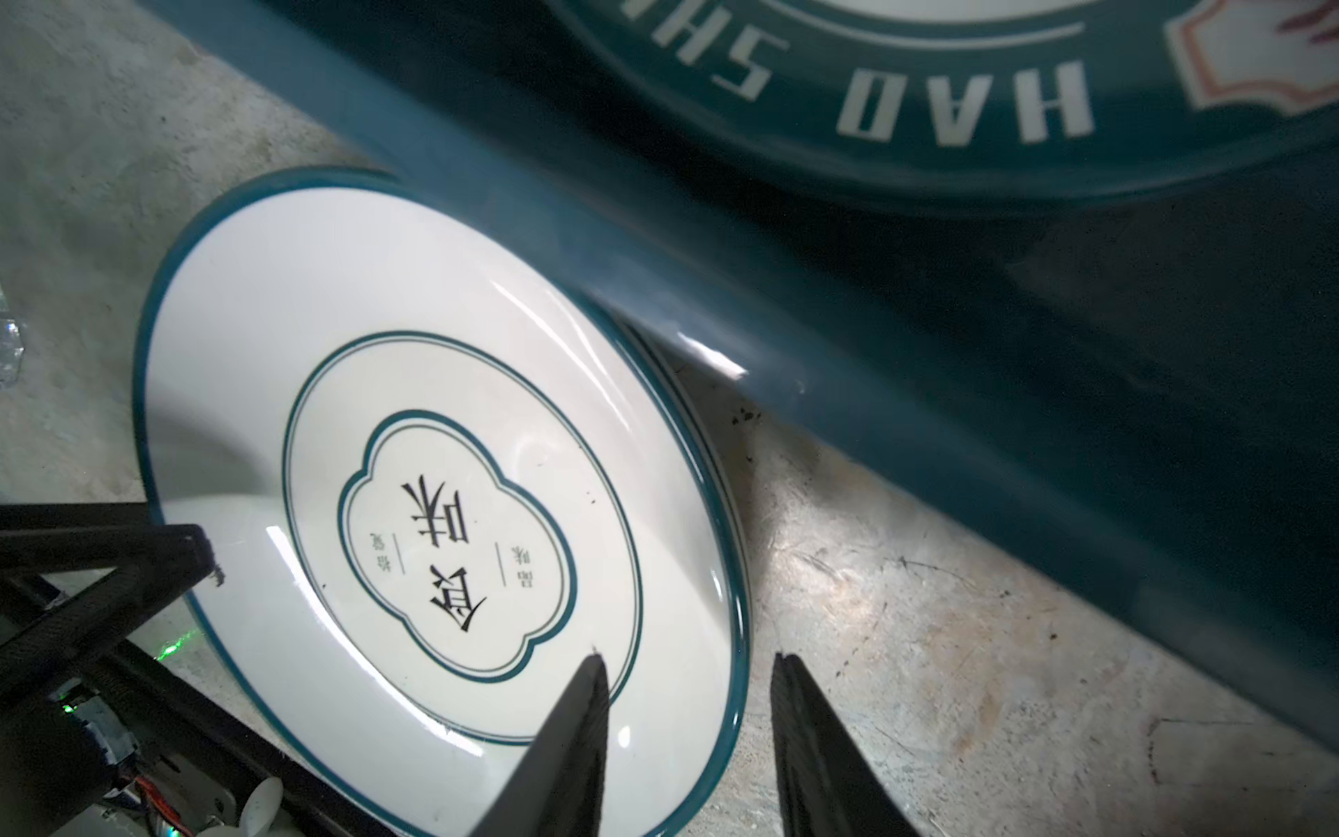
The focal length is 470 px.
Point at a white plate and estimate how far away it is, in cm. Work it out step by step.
Location: (434, 460)
Edges: (141, 330), (737, 731)
Span in pixels = sqrt((737 - 141)^2 + (731 - 330)^2) = 718 px
Real span: about 19.3 cm
Distance = focal length * real span / span in pixels = 470 * 19.3 / 718 = 12.6 cm
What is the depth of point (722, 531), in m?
0.107
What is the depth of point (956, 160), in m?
0.069
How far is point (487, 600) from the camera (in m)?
0.149
